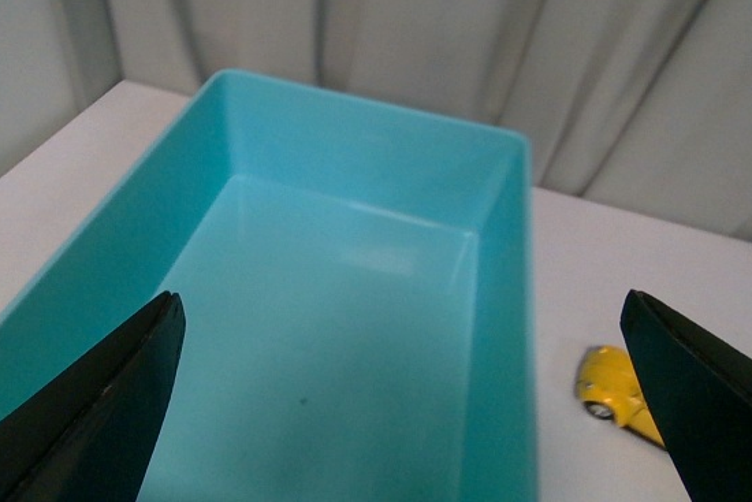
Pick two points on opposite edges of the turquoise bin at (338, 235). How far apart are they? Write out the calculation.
Actual size ≈ 24.1 cm
Opposite edges: (28, 286), (529, 286)
Size in pixels = 529 − 28 = 501 px
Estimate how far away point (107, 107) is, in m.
0.545
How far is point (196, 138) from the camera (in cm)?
39.4
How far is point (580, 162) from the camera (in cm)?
48.2
